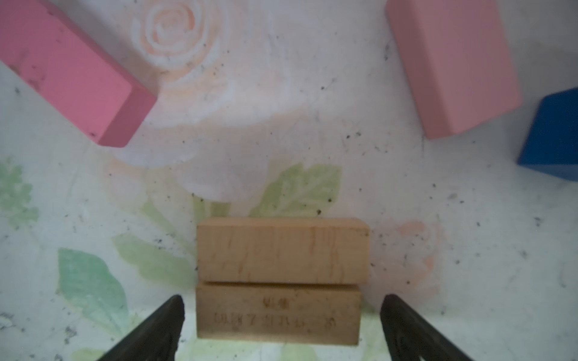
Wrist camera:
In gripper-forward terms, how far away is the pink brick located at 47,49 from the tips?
3.6 cm
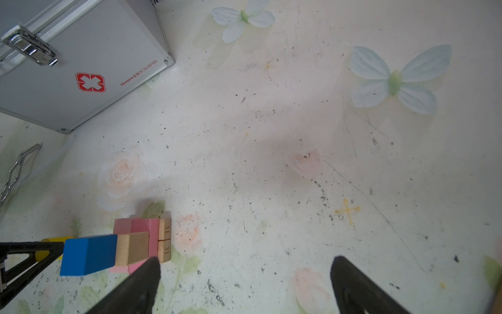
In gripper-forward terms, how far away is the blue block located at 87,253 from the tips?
5.0 cm
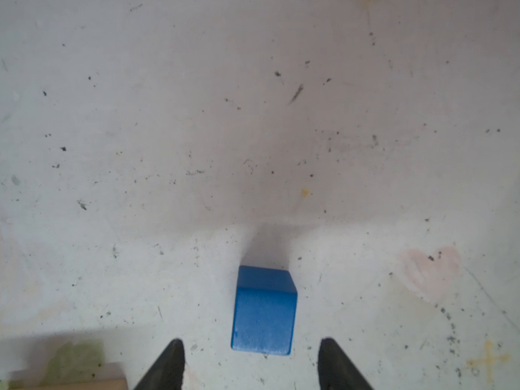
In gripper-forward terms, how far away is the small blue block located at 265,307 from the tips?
2.6 cm
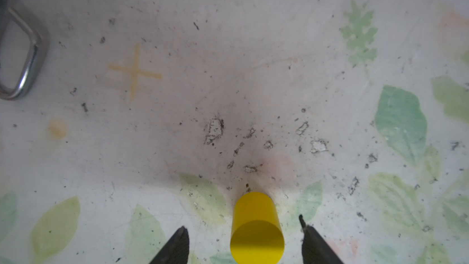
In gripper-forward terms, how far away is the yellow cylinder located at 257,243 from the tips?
0.6 cm
